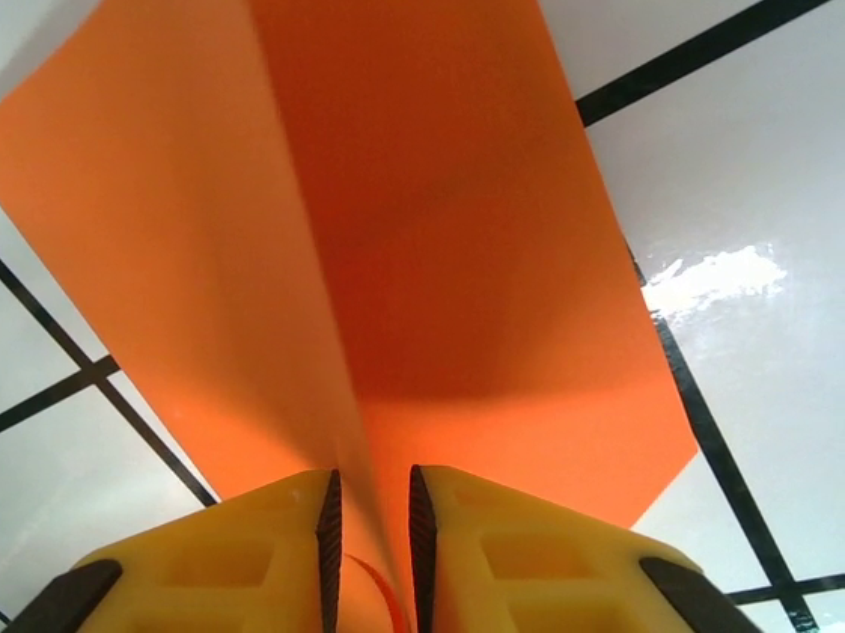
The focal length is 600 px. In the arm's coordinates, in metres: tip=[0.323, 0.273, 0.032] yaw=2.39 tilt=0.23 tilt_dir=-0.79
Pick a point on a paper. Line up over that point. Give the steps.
Paper: pixel (408, 211)
Going straight down, the gripper lands at: (398, 419)
Gap right in the image: about 0.002 m
Gap up in the image: about 0.040 m
Image right, in the arm's axes = (cos(yaw), sin(yaw)) = (cos(2.39), sin(2.39)) = (-0.731, 0.683)
Image up, in the arm's axes = (-sin(yaw), cos(yaw)) = (-0.683, -0.731)
Move = gap right * image right + gap up * image up = 0.002 * (-0.731, 0.683) + 0.040 * (-0.683, -0.731) = (-0.029, -0.028) m
Goal = tip + move = (0.323, 0.273) + (-0.029, -0.028) = (0.294, 0.245) m
Length of the move = sqrt((-0.029)^2 + (-0.028)^2) = 0.040 m
Lined up to begin with (within 0.02 m)? 0.040 >= 0.02, so no
